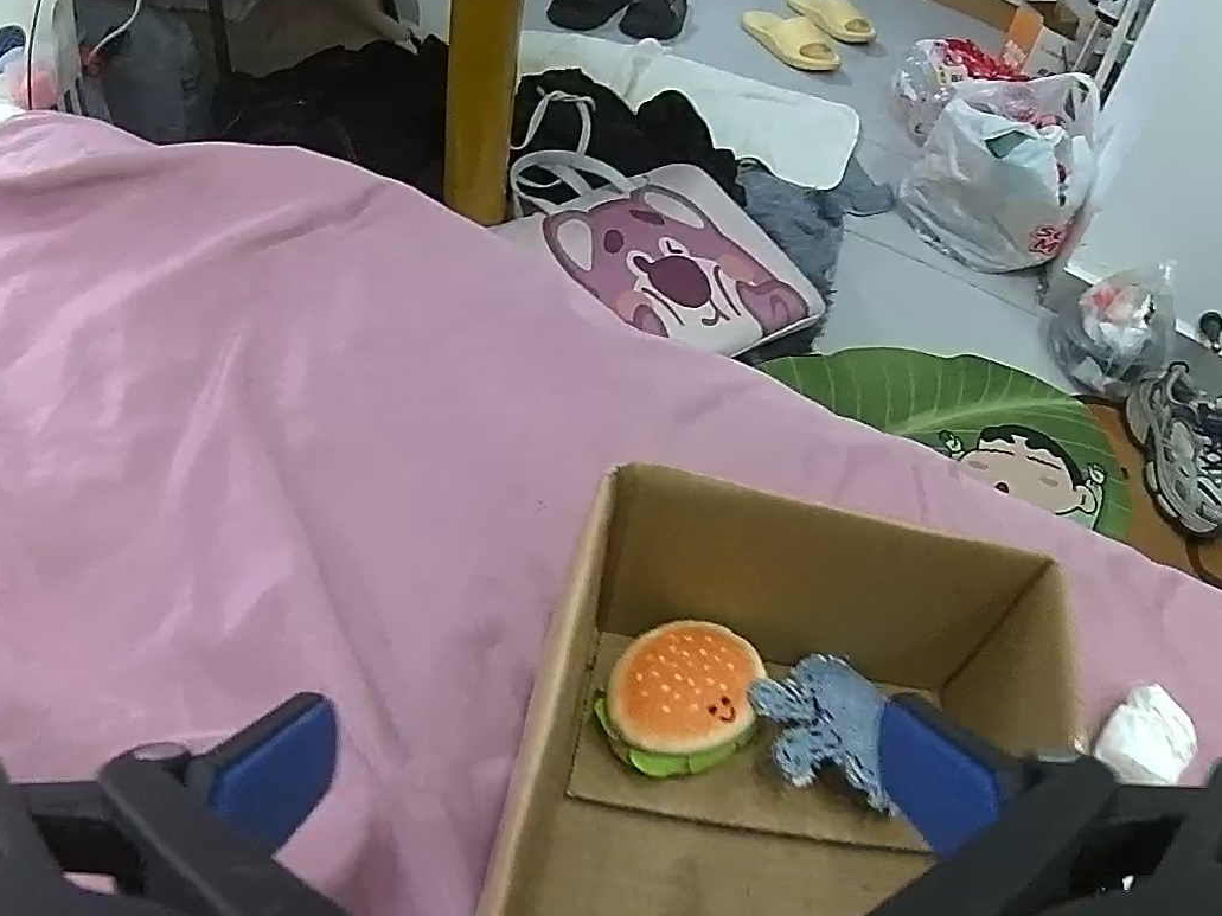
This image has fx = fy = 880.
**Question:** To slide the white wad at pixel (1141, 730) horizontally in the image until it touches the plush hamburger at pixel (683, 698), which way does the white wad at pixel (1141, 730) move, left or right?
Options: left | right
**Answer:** left

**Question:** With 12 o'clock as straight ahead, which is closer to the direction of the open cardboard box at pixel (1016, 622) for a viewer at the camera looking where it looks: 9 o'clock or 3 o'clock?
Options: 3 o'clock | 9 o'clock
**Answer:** 3 o'clock

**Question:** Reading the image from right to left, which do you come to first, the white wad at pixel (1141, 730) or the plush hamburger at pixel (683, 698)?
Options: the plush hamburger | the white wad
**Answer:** the white wad

